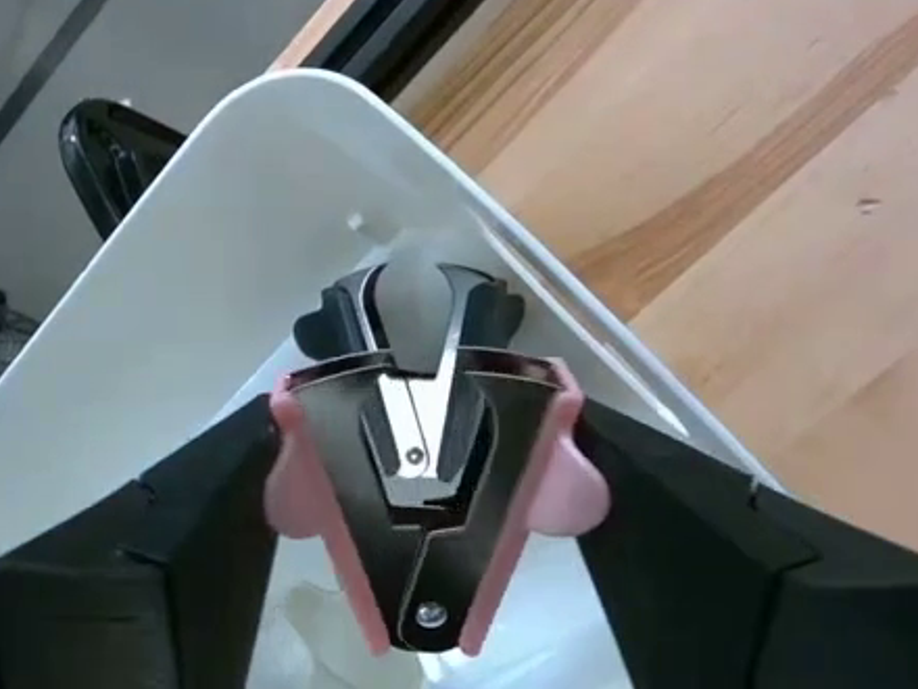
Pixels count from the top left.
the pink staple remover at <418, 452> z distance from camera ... 9.4 centimeters
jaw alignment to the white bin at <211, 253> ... left by 4.4 centimeters, up by 1.8 centimeters
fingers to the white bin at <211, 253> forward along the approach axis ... 5.1 centimeters
